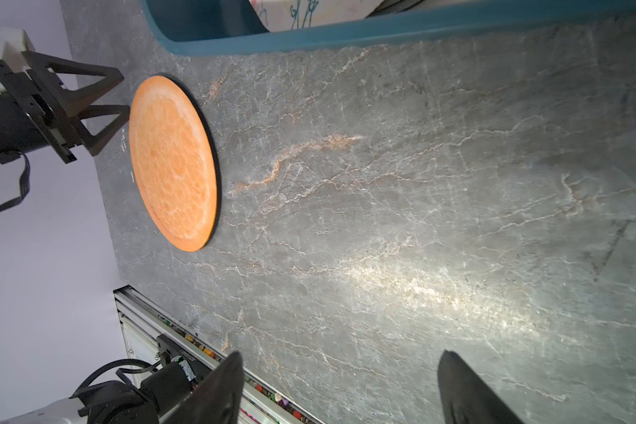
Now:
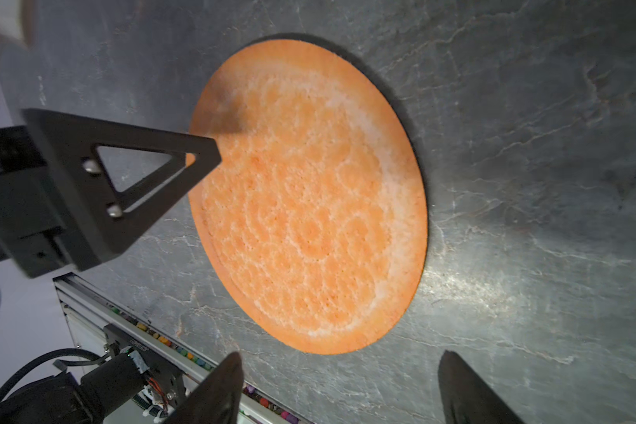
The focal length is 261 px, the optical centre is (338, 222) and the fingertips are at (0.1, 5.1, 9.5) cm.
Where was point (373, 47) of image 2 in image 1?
[400, 142]
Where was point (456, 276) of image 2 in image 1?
[467, 321]
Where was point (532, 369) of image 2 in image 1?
[532, 403]
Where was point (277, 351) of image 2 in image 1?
[312, 370]
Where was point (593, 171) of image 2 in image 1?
[573, 250]
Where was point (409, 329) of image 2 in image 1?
[428, 361]
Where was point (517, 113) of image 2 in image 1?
[513, 201]
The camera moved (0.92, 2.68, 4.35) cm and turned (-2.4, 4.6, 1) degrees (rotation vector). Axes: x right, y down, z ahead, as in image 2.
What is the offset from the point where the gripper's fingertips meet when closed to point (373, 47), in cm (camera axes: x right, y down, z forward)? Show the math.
Match in image 1: (400, 142)
Lens distortion: small
Without the rotation = (400, 142) rotated by (2.4, -4.6, -1) degrees = (377, 130)
Disparity in y = 130 - 47 = 83 px
Pixels from centre = 130 - 222 = -92 px
Depth = (focal length * move down - pixels from centre * move ahead) / disparity = (261 * 2.68 - (-92) * 4.35) / 83 = (699.48 - (-400.2)) / 83 = 1099.68 / 83 = 13.2 cm
Right of the camera ~ 1.8 cm
Down from the camera ~ -8.2 cm
From the fingertips = (right, down, depth) - fingertips = (1.8, -8.2, 13.2) - (0.1, 5.1, 9.5) = (1.7, -13.3, 3.7) cm
Between the fingers? no
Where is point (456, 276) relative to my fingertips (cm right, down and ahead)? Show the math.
Match in image 1: (467, 321)
Lens distortion: small, but non-square pixels can throw off triangulation
Depth by eye ~ 15.1 cm
Right of the camera ~ 6.8 cm
Down from the camera ~ 2.9 cm
From the fingertips = (right, down, depth) - fingertips = (6.8, 2.9, 15.1) - (0.1, 5.1, 9.5) = (6.7, -2.2, 5.6) cm
Between the fingers? no
